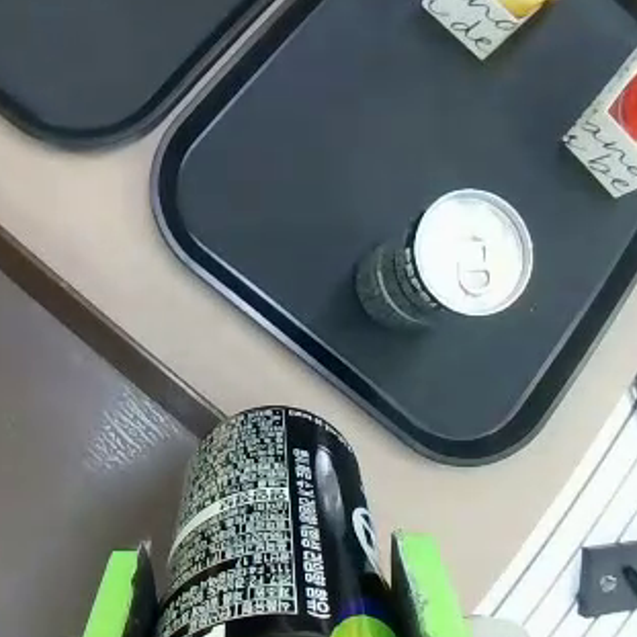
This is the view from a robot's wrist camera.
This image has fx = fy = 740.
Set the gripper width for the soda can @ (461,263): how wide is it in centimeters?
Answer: 4.6 centimetres
